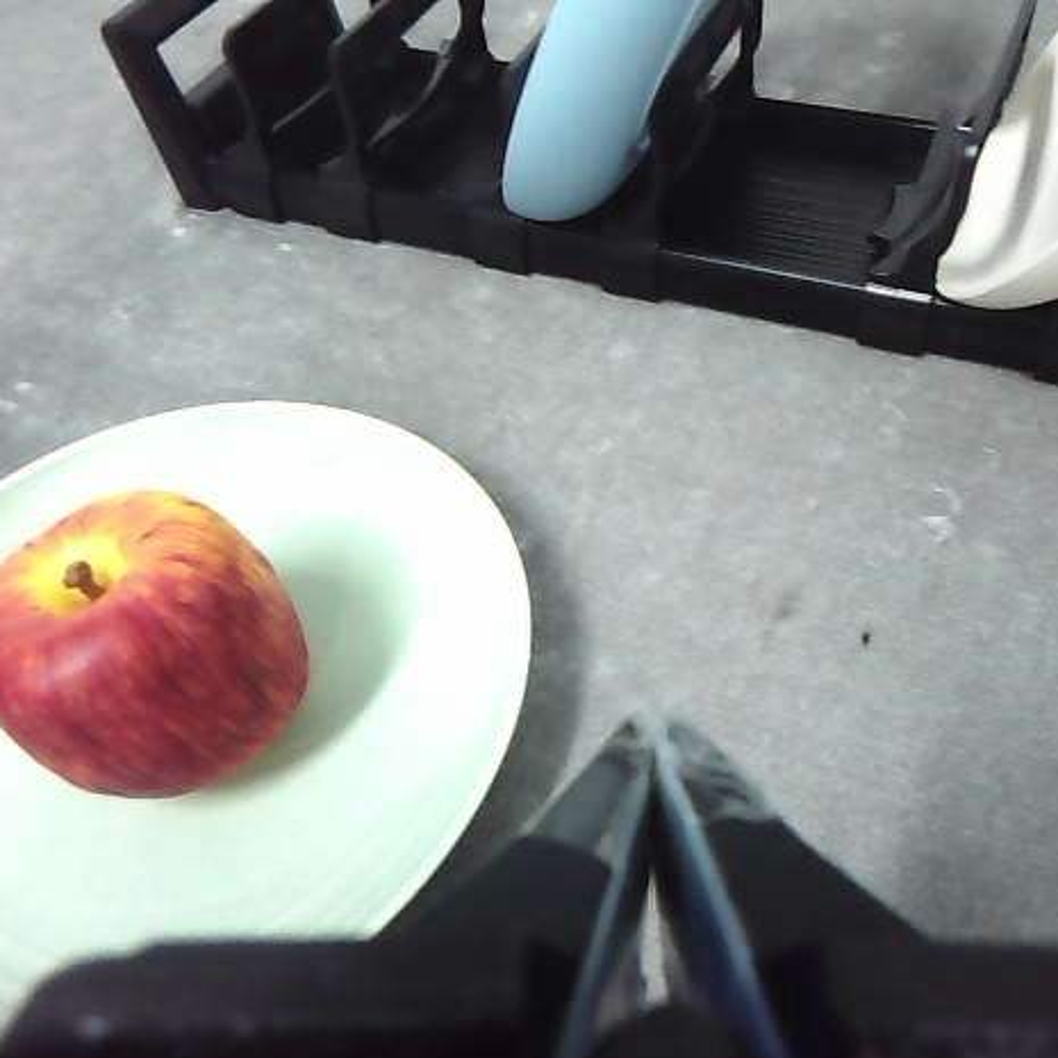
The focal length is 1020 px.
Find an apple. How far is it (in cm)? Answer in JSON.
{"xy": [133, 642], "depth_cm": 22.7}
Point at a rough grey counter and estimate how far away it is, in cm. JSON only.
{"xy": [933, 638], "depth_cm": 28.8}
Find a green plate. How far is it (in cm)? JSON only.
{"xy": [399, 683], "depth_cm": 28.8}
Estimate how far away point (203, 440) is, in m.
0.326
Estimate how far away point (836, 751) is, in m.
0.270
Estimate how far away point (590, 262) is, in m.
0.383
